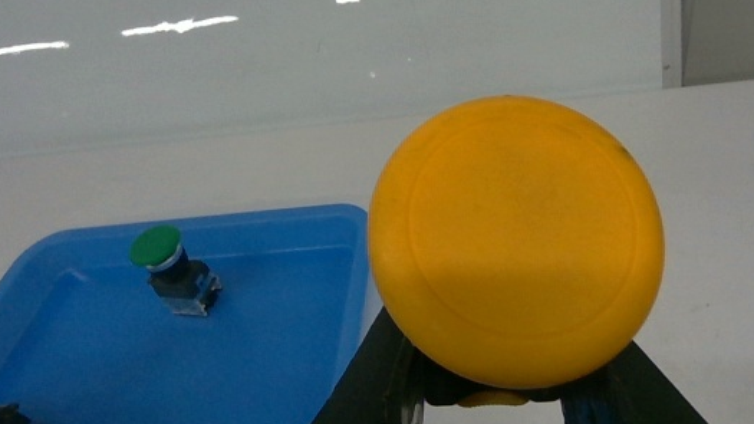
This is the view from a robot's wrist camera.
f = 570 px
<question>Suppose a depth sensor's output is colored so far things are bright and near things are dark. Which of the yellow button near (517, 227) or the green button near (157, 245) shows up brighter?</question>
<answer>the green button</answer>
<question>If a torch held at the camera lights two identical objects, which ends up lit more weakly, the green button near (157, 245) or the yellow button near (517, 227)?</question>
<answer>the green button</answer>
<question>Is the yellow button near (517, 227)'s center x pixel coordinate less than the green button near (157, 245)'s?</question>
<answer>no</answer>
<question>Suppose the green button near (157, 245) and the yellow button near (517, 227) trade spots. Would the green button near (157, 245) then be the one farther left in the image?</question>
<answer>no</answer>
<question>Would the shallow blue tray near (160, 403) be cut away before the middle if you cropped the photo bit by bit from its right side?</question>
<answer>no</answer>
